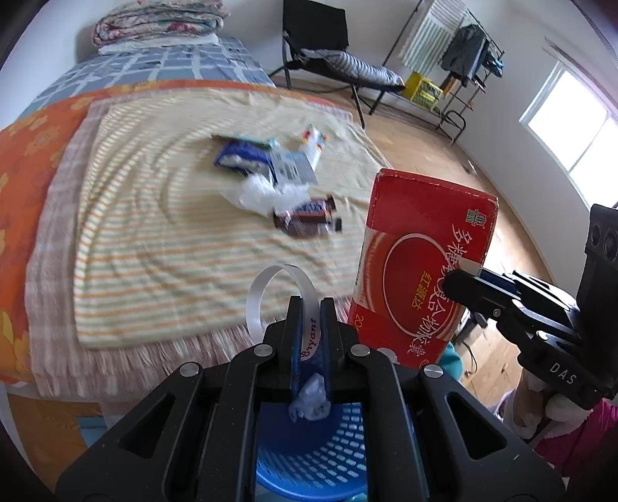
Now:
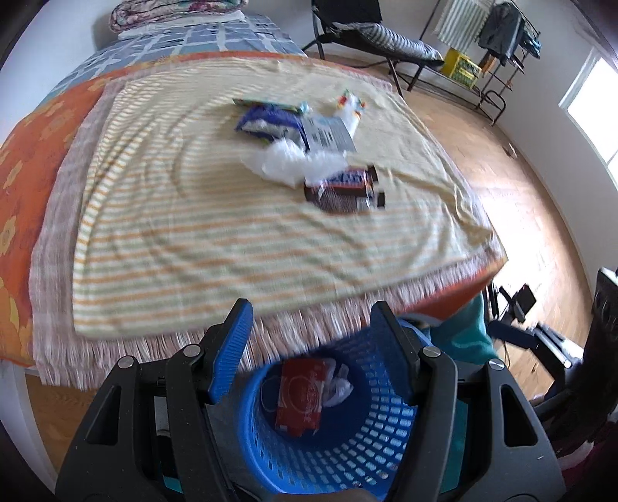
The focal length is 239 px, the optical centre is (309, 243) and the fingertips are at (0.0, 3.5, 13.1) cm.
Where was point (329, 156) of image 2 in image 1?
[294, 190]
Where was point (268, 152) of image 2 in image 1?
[244, 186]
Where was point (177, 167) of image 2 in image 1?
[164, 196]
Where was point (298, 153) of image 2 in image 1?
[269, 187]
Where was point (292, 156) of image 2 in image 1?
[265, 191]
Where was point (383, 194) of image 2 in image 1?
[340, 220]
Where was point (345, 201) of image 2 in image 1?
[307, 227]
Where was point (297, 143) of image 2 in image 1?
[267, 177]
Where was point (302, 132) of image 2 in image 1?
[271, 167]
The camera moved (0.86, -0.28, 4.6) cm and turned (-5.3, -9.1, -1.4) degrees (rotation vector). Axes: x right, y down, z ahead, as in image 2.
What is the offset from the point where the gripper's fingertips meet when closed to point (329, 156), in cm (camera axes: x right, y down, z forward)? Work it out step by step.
In image 1: (294, 190)
Lens distortion: too large to triangulate
Estimated depth ≈ 21.1 cm
Right of the camera ≈ 1.8 cm
Down from the camera ≈ -8.1 cm
From the fingertips = (right, down, depth) - fingertips = (1.8, -8.1, 21.1) - (0.0, 3.5, 13.1) = (1.8, -11.6, 8.0) cm
Between the fingers? no
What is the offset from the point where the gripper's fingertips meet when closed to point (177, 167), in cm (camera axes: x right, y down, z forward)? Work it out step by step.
In image 1: (164, 196)
Lens distortion: too large to triangulate
Estimated depth ≈ 21.3 cm
Right of the camera ≈ -13.9 cm
Down from the camera ≈ -8.1 cm
From the fingertips = (right, down, depth) - fingertips = (-13.9, -8.1, 21.3) - (0.0, 3.5, 13.1) = (-13.9, -11.6, 8.2) cm
Between the fingers? no
